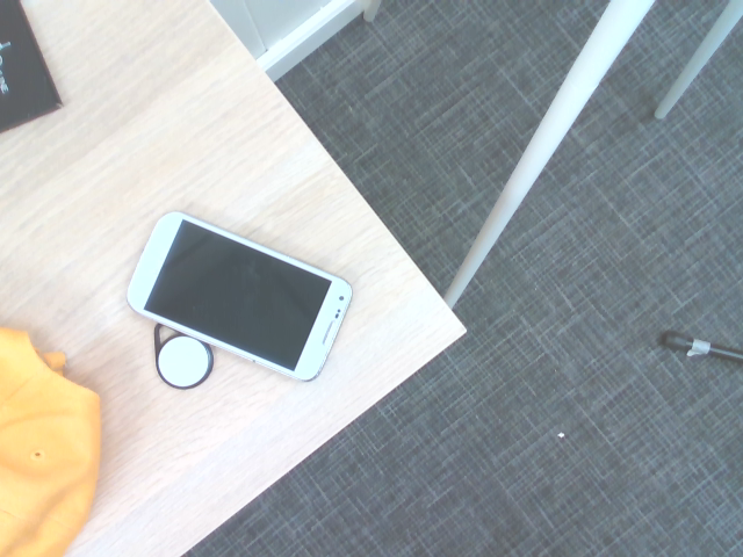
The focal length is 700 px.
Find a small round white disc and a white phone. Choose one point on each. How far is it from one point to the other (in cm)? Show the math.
Small round white disc: pixel (184, 360), depth: about 42.9 cm
White phone: pixel (237, 293), depth: about 42.6 cm
Offset in the image plane: about 5.3 cm
Depth offset = 42.9 - 42.6 = 0.3 cm
Distance = sqrt(offset in the image plane^2 + depth offset^2) = sqrt(5.3^2 + 0.3^2) = 5.3 cm
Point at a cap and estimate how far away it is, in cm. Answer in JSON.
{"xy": [42, 451], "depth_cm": 37.7}
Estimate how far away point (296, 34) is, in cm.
112.2
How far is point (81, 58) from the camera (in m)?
0.45
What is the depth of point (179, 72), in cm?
44.9
